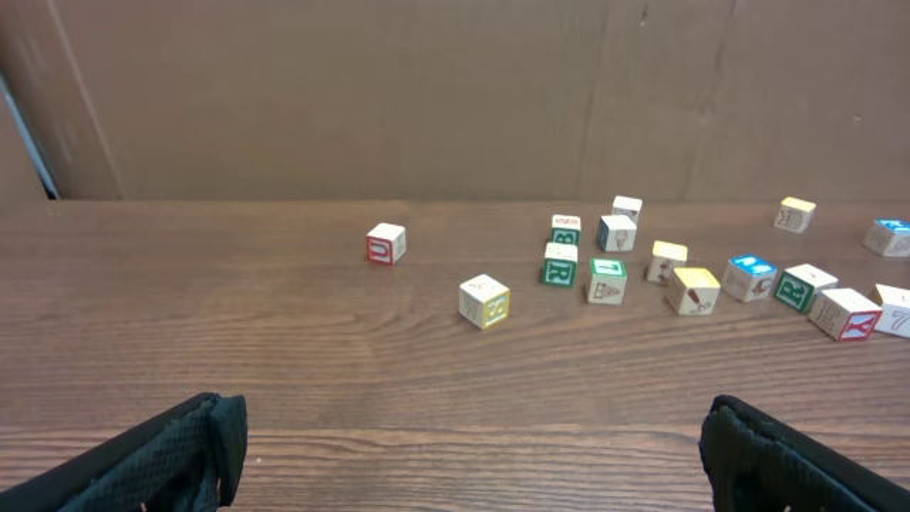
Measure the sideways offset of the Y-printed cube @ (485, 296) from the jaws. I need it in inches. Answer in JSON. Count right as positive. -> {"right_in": 0.9}
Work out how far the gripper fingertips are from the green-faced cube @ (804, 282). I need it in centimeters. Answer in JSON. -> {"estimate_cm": 43.3}
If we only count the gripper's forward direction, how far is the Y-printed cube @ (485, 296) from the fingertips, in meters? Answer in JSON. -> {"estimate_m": 0.255}
